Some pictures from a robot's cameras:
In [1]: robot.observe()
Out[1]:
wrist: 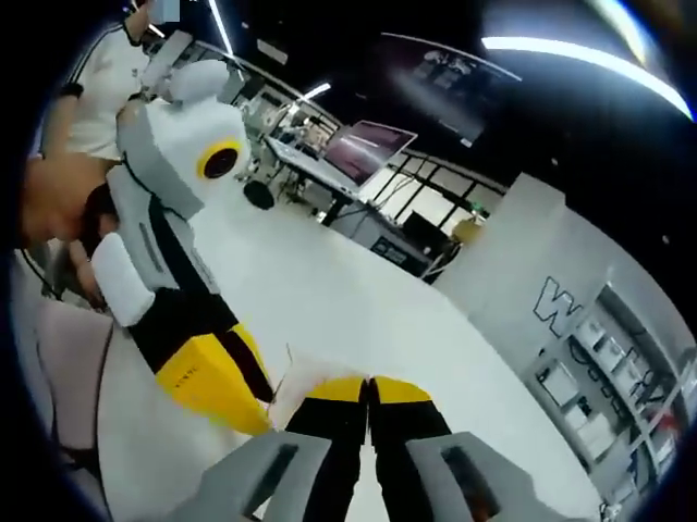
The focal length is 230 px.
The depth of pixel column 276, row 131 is 4.1 m.
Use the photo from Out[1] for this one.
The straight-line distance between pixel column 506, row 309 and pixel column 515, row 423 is 2.4 m.
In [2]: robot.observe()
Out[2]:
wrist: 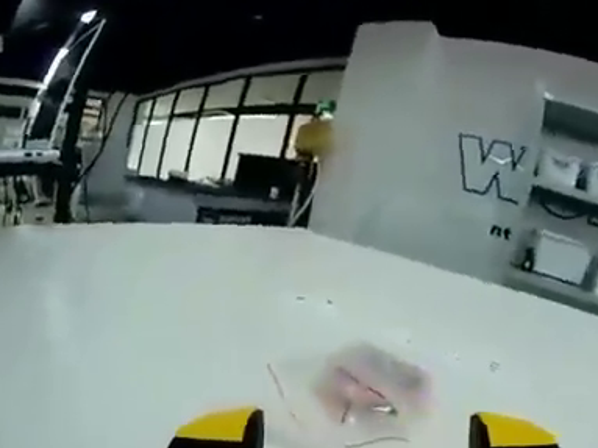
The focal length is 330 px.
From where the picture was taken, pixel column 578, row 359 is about 0.3 m away.
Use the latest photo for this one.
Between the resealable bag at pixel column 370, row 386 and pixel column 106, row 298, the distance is 0.3 m.
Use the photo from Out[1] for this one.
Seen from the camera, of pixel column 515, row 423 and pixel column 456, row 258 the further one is pixel column 456, row 258.
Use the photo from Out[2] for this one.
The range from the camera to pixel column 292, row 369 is 0.2 m.
